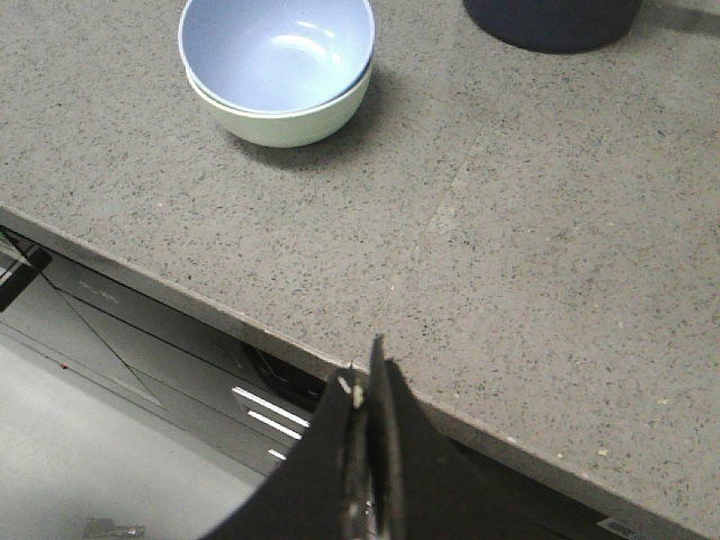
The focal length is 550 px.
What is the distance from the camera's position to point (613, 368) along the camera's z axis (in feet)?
1.035

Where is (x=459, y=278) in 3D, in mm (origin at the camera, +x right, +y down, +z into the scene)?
(65, 14, 351)

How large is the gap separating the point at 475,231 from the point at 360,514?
299 millimetres

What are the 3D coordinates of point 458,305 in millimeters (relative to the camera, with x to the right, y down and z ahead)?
(63, 30, 340)

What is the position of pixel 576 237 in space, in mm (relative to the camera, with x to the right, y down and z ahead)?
(145, -13, 366)

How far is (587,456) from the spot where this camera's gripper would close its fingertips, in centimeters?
22.1

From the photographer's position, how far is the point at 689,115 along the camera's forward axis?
42.8 cm

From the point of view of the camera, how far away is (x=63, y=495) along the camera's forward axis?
1.080 meters

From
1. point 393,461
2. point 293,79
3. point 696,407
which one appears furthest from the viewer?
point 293,79

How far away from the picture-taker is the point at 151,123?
0.436 metres

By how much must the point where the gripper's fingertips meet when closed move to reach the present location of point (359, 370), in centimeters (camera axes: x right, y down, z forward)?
(-0.1, 3.4, 20.3)

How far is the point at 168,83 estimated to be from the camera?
1.513ft

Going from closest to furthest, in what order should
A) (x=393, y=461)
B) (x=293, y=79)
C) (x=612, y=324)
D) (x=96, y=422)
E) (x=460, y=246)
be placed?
(x=393, y=461) < (x=612, y=324) < (x=460, y=246) < (x=293, y=79) < (x=96, y=422)

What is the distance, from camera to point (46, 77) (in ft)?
1.535

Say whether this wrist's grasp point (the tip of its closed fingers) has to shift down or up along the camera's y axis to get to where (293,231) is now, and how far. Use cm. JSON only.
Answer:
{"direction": "up", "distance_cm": 4.9}

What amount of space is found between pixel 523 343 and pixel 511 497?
0.128 meters

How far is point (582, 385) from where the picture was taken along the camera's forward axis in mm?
310

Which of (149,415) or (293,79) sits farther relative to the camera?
(149,415)

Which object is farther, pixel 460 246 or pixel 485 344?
pixel 460 246

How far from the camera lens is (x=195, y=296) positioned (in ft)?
1.144

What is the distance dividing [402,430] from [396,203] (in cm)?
30.8

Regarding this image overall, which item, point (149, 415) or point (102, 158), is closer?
point (102, 158)

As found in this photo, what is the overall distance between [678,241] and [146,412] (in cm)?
108.2

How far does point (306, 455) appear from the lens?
0.080 m

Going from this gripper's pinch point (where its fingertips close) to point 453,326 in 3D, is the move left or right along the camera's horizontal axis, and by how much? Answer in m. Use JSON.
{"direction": "right", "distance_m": 0.055}

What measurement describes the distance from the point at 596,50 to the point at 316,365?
1.178 feet

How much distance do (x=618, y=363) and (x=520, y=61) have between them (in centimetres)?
27.1
